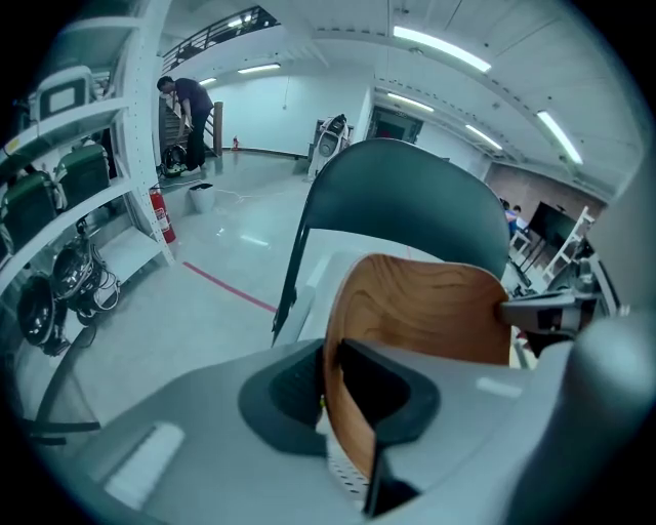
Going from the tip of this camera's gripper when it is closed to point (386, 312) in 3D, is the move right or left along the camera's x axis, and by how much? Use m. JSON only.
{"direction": "right", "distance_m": 0.046}

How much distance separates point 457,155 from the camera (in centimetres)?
393.1

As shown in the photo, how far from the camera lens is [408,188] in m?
0.232

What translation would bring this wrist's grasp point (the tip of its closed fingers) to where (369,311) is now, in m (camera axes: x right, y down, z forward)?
(0.026, -0.008, 0.029)

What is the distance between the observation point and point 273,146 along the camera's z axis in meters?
3.361

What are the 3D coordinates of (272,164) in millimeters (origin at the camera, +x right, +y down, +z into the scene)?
(-1393, -2254, 3053)

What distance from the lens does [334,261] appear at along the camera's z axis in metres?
0.212

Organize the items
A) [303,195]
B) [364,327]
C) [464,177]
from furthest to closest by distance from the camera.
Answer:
1. [303,195]
2. [464,177]
3. [364,327]

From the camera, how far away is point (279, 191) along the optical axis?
1.999 meters

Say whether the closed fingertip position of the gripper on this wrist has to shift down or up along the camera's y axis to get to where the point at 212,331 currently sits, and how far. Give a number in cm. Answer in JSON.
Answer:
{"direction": "down", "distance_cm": 27.6}

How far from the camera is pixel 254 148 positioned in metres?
3.434

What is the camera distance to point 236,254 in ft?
3.300

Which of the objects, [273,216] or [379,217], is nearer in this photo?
[379,217]

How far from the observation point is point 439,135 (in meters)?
3.730

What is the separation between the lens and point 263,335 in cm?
66.0

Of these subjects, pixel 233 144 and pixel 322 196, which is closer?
pixel 322 196

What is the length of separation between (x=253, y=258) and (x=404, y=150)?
1072 millimetres

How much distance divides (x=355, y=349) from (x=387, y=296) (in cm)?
7.6

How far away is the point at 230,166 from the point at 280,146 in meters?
1.577

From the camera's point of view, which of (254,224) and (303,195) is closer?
(254,224)

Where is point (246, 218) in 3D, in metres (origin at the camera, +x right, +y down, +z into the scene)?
(-0.843, -0.430, 1.362)

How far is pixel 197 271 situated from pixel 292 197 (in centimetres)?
149.9

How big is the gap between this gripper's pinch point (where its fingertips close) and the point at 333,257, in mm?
114

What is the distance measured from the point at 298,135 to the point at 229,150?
8.121 feet

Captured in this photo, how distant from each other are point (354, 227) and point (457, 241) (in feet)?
0.665

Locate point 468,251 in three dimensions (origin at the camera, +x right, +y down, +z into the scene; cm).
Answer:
(26.7, -2.2, 24.7)

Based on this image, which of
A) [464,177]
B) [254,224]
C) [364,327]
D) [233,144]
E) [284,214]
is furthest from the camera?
[233,144]
